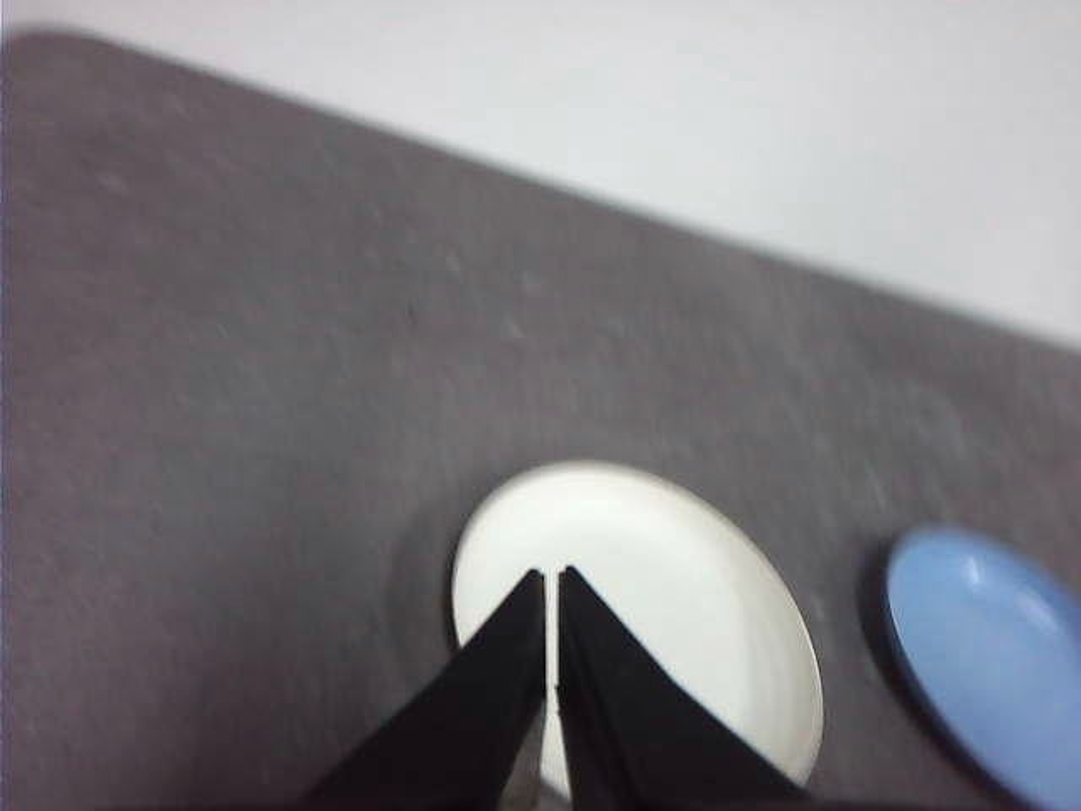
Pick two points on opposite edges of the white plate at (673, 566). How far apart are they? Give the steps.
True size ≈ 20.1 cm
Edge pixels: (470, 522), (816, 666)
Size in pixels = √((816 − 470)² + (666 − 522)²) = 375 px
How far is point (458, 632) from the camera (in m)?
0.343
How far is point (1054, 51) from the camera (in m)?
0.724
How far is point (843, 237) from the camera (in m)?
0.848
